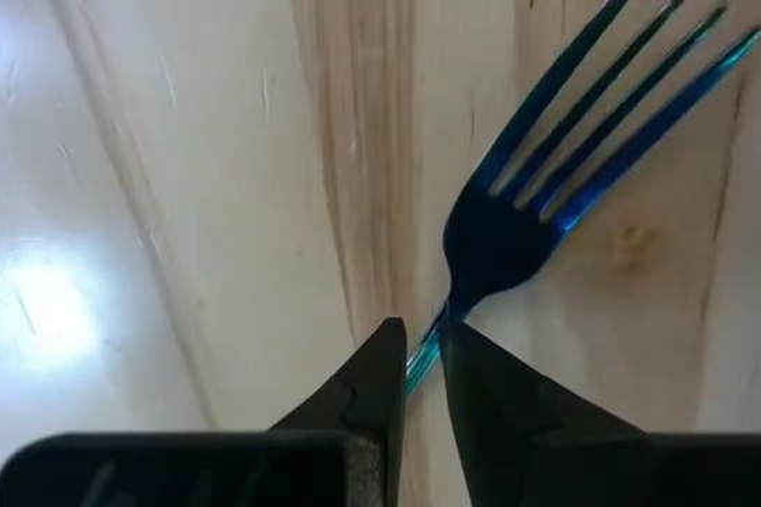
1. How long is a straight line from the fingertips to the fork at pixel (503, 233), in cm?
roughly 3 cm
